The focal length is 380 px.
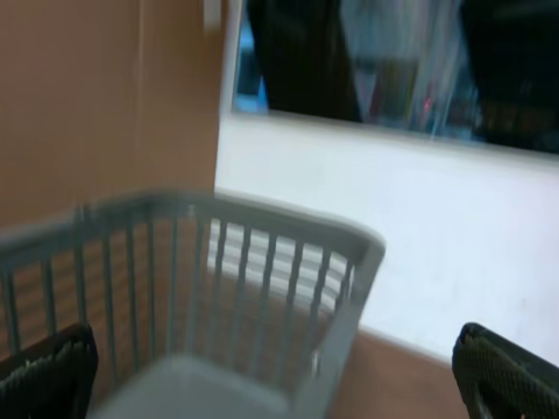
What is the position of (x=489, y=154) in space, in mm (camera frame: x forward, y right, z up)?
(612, 338, 89)

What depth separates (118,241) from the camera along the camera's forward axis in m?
0.428

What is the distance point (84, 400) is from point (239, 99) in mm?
767

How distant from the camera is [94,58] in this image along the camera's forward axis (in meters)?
0.537

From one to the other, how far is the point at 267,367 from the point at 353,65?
530 millimetres

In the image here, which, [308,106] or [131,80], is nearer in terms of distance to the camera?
[131,80]

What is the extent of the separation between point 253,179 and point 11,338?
20.86 inches

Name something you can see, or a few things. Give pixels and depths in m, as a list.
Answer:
- grey basket [235, 290]: 0.509 m

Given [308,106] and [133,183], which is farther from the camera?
[308,106]

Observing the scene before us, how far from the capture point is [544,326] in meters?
0.599

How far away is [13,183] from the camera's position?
1.557 ft

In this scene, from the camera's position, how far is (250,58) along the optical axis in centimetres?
77.7

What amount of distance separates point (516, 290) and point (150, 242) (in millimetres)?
565

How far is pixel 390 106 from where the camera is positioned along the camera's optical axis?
67.5 cm

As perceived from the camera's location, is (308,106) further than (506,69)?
Yes

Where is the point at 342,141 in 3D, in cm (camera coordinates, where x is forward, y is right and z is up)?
(69.3, 11.5, 12.4)

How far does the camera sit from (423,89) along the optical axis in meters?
0.648

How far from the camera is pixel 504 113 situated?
604mm
